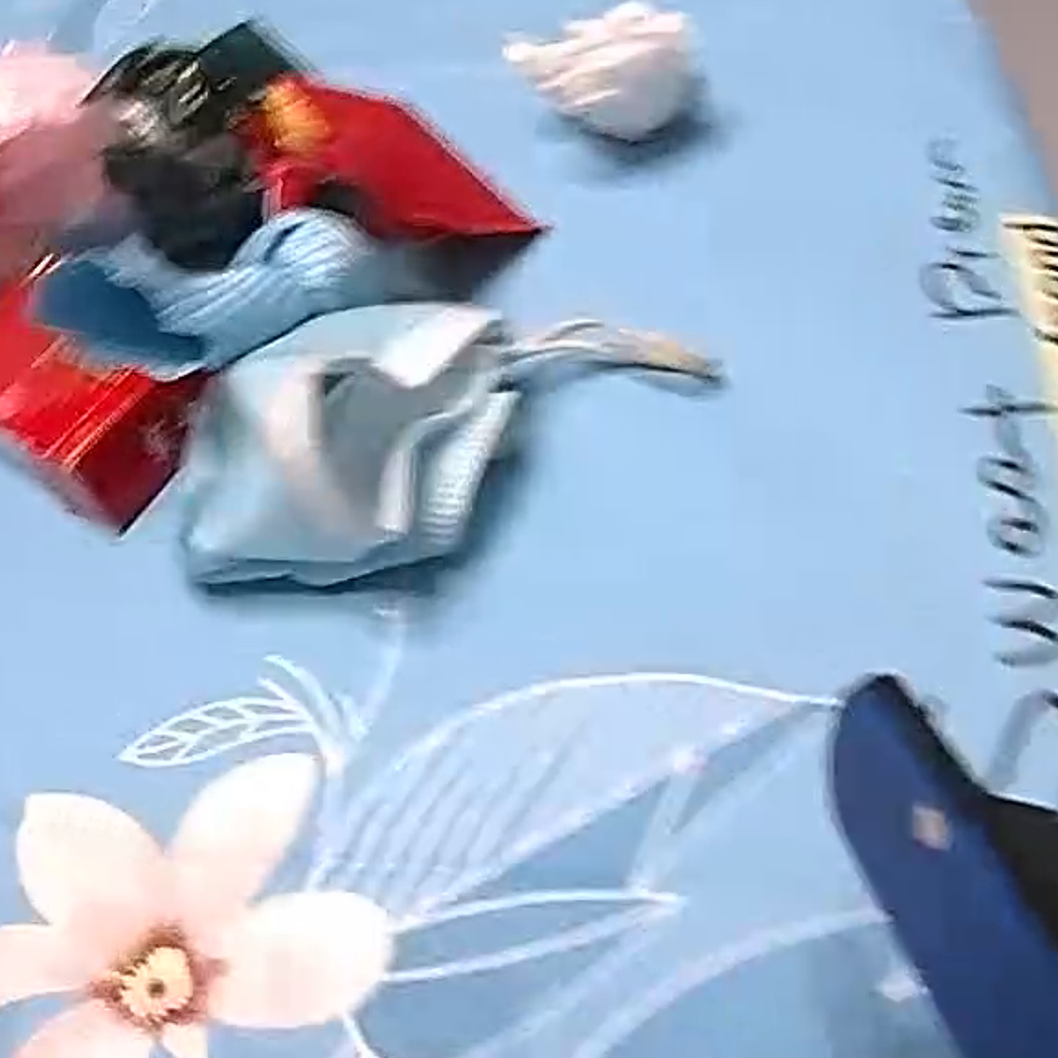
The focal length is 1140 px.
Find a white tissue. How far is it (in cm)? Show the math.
Location: (621, 70)
Endpoints: (591, 19), (630, 140)
Apparent span = √((630 - 591)² + (140 - 19)²) = 127 px
Actual span ≈ 3.4 cm
Distance from the camera = focal length × actual span / apparent span = 1140 × 3.4 / 127 = 30.5 cm
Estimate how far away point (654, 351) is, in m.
0.250
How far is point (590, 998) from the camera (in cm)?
15.9
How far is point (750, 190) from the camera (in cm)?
28.1
